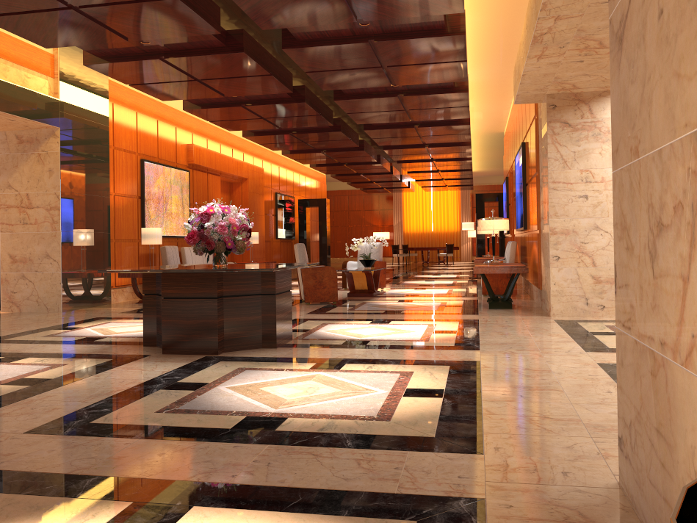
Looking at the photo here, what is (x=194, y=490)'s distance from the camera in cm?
253

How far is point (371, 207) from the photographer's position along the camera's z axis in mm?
33270

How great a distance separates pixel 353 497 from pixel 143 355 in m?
3.72

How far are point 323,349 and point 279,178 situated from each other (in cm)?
1524

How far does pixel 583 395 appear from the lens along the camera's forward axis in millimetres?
3952

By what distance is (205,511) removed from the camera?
91.5 inches

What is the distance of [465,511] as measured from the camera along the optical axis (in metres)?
2.29

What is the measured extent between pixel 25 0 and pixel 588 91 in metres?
6.23

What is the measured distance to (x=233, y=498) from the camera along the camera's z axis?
2442mm

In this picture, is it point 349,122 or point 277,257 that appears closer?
point 349,122

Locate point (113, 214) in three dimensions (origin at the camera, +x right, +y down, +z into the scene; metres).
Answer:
(-4.02, -0.80, 11.09)

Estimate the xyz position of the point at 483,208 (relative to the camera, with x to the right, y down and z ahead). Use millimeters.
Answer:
(4336, -1712, 20860)

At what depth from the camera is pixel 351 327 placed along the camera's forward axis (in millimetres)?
7361

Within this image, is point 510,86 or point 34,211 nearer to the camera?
point 34,211

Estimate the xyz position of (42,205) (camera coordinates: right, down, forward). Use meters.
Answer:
(-4.57, -0.84, 9.65)

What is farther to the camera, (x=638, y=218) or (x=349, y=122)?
(x=349, y=122)

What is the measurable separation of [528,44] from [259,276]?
3.34 meters

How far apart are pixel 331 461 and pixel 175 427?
3.25 feet

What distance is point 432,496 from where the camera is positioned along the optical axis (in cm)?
243

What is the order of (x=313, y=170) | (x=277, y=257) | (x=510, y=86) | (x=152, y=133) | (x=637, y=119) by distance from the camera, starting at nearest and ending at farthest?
(x=637, y=119) < (x=152, y=133) < (x=510, y=86) < (x=277, y=257) < (x=313, y=170)

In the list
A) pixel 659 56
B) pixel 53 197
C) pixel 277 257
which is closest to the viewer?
pixel 659 56

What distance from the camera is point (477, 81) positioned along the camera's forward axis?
42.7ft

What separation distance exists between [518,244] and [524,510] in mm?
11100
